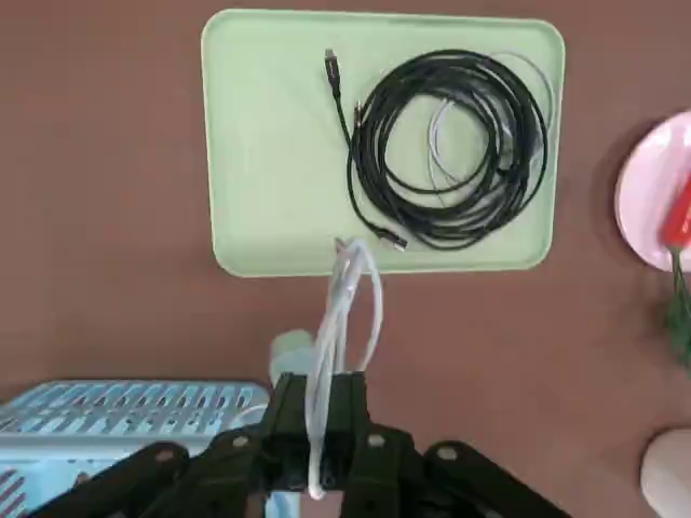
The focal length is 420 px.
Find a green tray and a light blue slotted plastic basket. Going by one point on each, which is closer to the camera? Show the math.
Green tray: at (274, 140), depth ≈ 43.5 cm
Light blue slotted plastic basket: at (66, 431), depth ≈ 30.5 cm
Compare the depths: 30.5 < 43.5
Closer: light blue slotted plastic basket
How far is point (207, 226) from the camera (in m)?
0.44
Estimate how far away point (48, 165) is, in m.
0.41
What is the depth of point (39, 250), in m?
0.43
